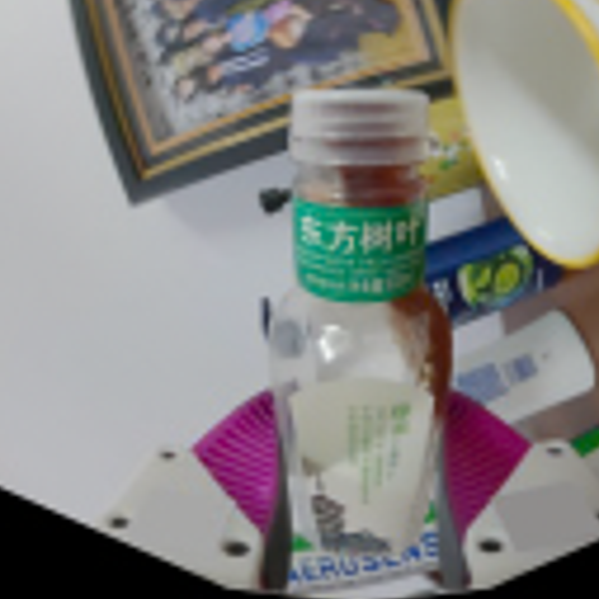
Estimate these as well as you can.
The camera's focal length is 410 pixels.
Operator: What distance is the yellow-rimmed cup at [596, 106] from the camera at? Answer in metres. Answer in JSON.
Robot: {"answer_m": 0.118}
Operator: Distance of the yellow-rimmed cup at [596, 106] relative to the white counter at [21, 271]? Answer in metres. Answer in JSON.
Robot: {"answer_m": 0.622}
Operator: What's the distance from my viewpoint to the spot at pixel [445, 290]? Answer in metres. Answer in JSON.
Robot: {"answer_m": 0.273}
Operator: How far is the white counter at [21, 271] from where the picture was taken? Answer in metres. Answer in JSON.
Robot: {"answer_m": 0.473}
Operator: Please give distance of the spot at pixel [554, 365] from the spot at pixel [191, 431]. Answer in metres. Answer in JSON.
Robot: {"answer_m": 0.499}
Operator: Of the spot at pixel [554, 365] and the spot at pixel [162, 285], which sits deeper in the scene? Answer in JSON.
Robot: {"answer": "spot at pixel [162, 285]"}
